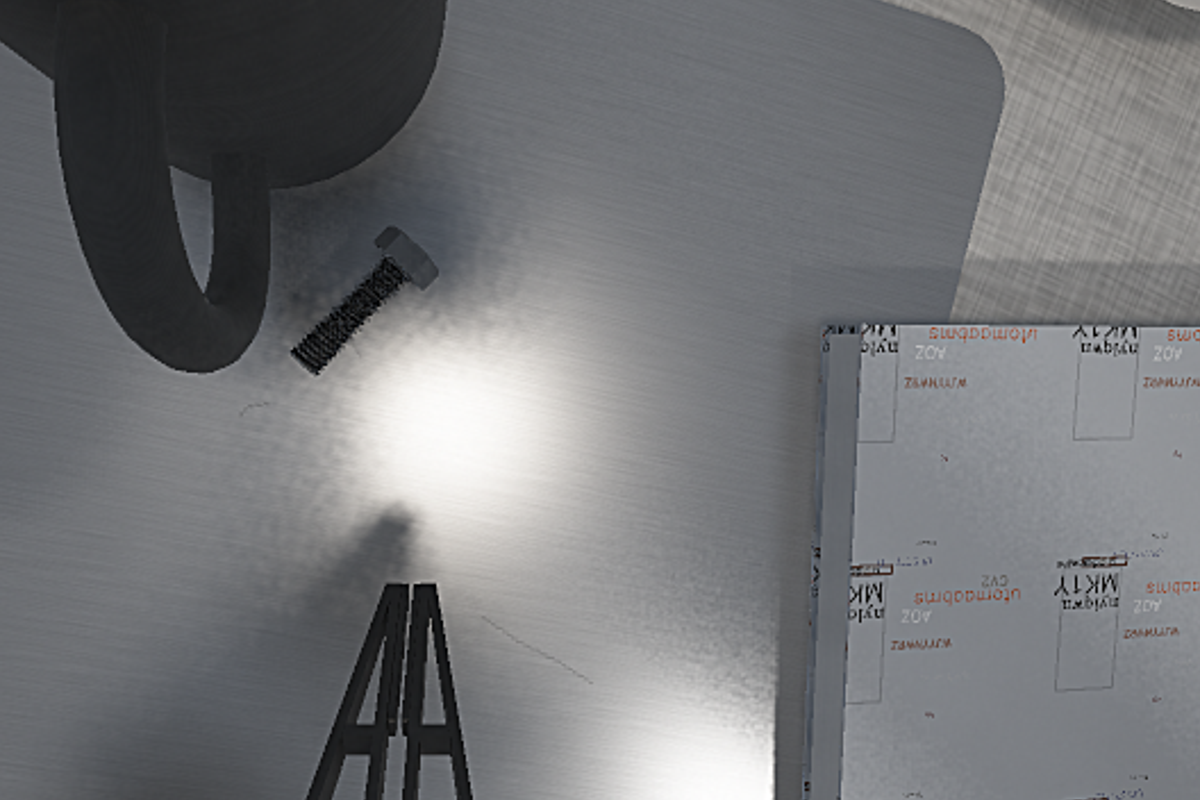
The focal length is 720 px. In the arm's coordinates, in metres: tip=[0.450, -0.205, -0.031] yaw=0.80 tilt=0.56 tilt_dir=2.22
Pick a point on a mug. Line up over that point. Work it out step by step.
Mug: at (239, 10)
Spot straight below the gripper: (409, 530)
Offset right in the image ≈ -0.019 m
Offset up in the image ≈ 0.076 m
Image right, in the arm's axes = (cos(yaw), sin(yaw)) = (cos(0.80), sin(0.80)) = (0.697, 0.717)
Image up, in the arm's axes = (-sin(yaw), cos(yaw)) = (-0.717, 0.697)
Move = offset right × image right + offset up × image up = -0.019 × (0.697, 0.717) + 0.076 × (-0.717, 0.697) = (-0.068, 0.039) m
Target = tip + move = (0.450, -0.205) + (-0.068, 0.039) = (0.382, -0.166) m
Length of the move = √((-0.068)² + 0.039²) = 0.078 m
Lined up before the move (within 0.02 m)? 0.078 ≥ 0.02, so no
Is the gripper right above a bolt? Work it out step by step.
Bolt: at (367, 296)
Spot straight below the gripper: (409, 530)
Offset right in the image ≈ -0.009 m
Offset up in the image ≈ 0.051 m
Image right, in the arm's axes = (cos(yaw), sin(yaw)) = (cos(0.80), sin(0.80)) = (0.697, 0.717)
Image up, in the arm's axes = (-sin(yaw), cos(yaw)) = (-0.717, 0.697)
Move = offset right × image right + offset up × image up = -0.009 × (0.697, 0.717) + 0.051 × (-0.717, 0.697) = (-0.043, 0.029) m
Target = tip + move = (0.450, -0.205) + (-0.043, 0.029) = (0.407, -0.176) m
Length of the move = √((-0.043)² + 0.029²) = 0.052 m
Lined up (within 0.02 m)? 0.052 ≥ 0.02, so no
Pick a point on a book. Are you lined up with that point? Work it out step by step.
Book: at (1014, 642)
Spot straight below the gripper: (409, 530)
Offset right in the image ≈ 0.138 m
Offset up in the image ≈ -0.025 m
Image right, in the arm's axes = (cos(yaw), sin(yaw)) = (cos(0.80), sin(0.80)) = (0.697, 0.717)
Image up, in the arm's axes = (-sin(yaw), cos(yaw)) = (-0.717, 0.697)
Move = offset right × image right + offset up × image up = 0.138 × (0.697, 0.717) + (-0.025) × (-0.717, 0.697) = (0.114, 0.082) m
Target = tip + move = (0.450, -0.205) + (0.114, 0.082) = (0.564, -0.123) m
Length of the move = √(0.114² + 0.082²) = 0.140 m
Lined up (within 0.02 m)? 0.140 ≥ 0.02, so no
